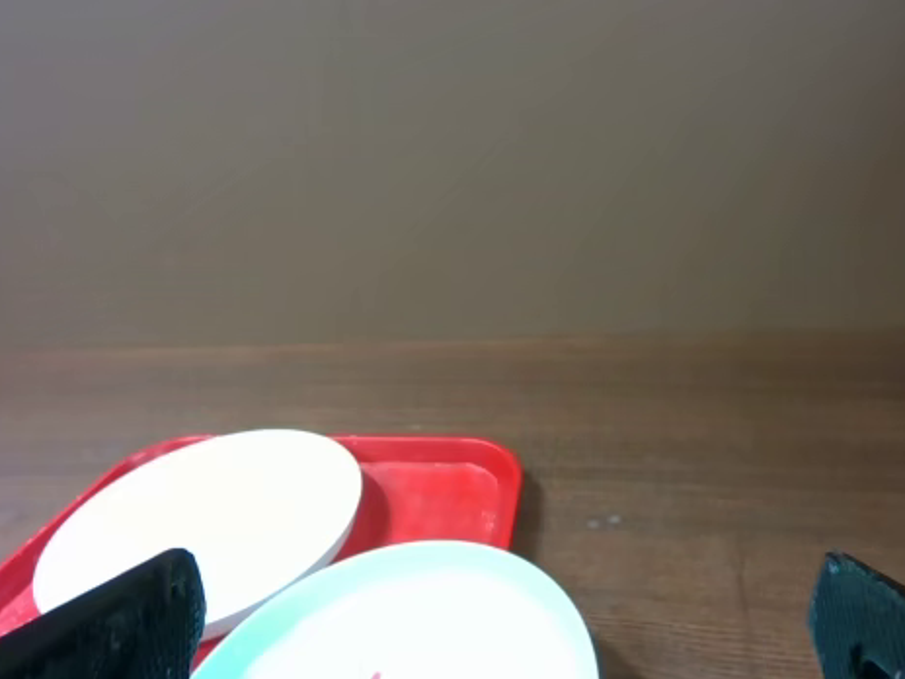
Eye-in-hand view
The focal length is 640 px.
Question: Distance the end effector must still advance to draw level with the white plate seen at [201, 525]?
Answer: 0.237 m.

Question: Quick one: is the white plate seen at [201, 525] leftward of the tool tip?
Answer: Yes.

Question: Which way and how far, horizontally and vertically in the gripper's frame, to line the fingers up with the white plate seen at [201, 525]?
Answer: Left by 0.192 m, down by 0.192 m.

